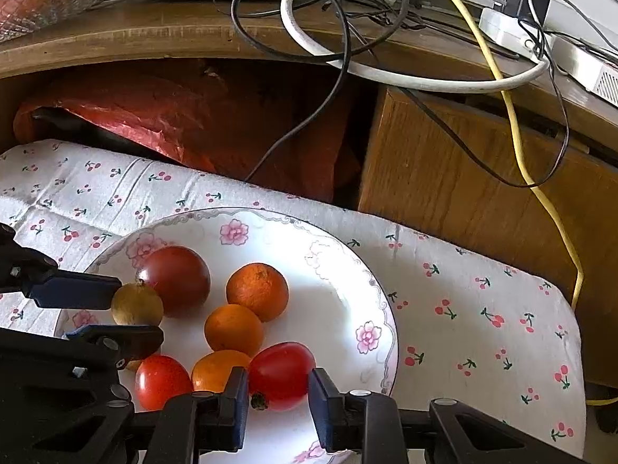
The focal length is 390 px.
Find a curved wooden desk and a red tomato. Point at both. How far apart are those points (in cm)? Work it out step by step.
Curved wooden desk: pixel (169, 31), depth ≈ 20.3 cm
Red tomato: pixel (281, 375), depth ≈ 15.6 cm
Offset across the image ≈ 20.8 cm
Depth offset = 20.3 − 15.6 = 4.7 cm
Straight-line distance = √(offset across the image² + depth offset²) = √(20.8² + 4.7²) = 21.3 cm
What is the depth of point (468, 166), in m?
0.235
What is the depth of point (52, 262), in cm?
15.8
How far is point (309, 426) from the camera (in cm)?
18.4
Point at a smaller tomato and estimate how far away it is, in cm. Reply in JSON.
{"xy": [161, 382], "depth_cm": 17.4}
